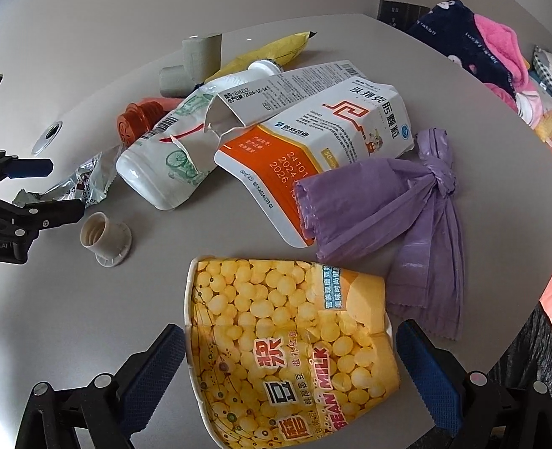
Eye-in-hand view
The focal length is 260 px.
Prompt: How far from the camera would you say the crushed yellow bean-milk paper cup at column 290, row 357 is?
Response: 3.4in

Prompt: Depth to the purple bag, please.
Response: 4.8in

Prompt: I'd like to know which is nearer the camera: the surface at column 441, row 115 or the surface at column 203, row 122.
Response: The surface at column 203, row 122

